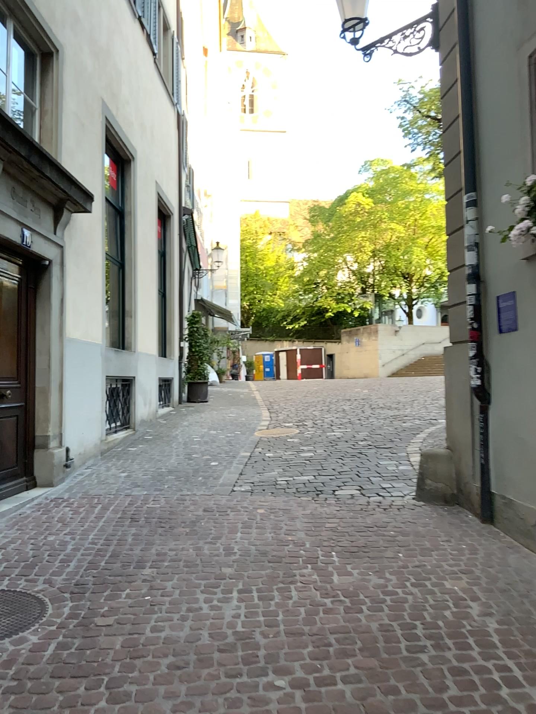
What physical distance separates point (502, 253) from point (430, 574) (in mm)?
2331

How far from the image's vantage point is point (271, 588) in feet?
11.3

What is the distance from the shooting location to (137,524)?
15.4 feet

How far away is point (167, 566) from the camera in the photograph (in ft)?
12.6

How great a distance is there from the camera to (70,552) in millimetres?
4109

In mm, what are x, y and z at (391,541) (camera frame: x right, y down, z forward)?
(880, 1363, 4211)

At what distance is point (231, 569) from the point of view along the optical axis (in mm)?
3762

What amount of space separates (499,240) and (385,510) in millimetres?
2364

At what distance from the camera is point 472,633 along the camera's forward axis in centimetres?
287

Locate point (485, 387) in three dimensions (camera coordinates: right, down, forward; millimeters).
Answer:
(1725, 303, 4676)

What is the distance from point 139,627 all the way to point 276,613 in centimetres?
71

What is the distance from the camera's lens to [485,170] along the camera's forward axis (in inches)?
176

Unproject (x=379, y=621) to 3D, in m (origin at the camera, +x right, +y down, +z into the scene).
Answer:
(0.57, 1.38, 3.01)

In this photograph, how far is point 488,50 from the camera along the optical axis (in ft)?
14.1

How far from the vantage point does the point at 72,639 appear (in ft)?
9.63

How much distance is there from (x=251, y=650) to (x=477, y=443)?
8.92ft
